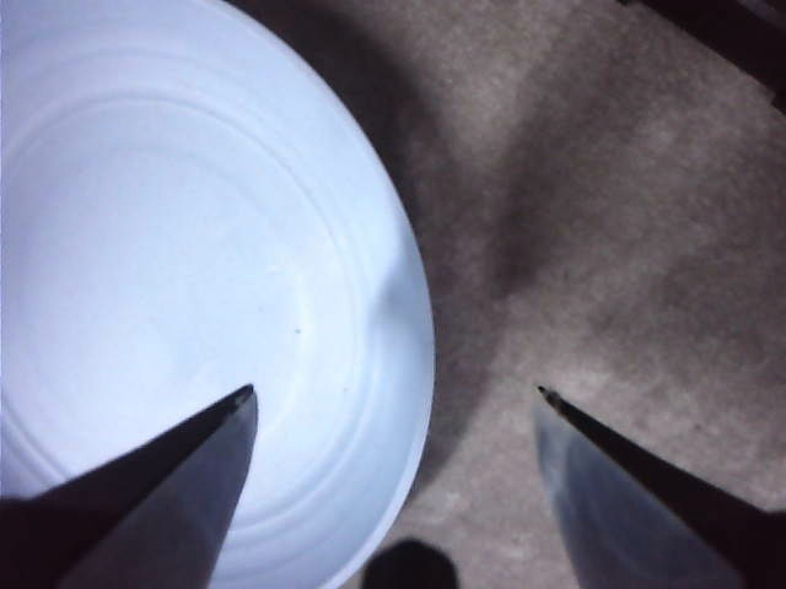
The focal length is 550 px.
sideways offset the blue plate near (186, 246) vs gripper
Report lengths in inches. Just the number. Use signs: + is left.
2.7

How far should I advance the hand so its fingertips are level with the blue plate near (186, 246)? Report lengths in inches. Just the number.
2.1

Vertically, in the gripper's view, how far is the blue plate near (186, 246) from the jaws' center line? Report lengths in inches. Just the number. Positive means up.
0.9

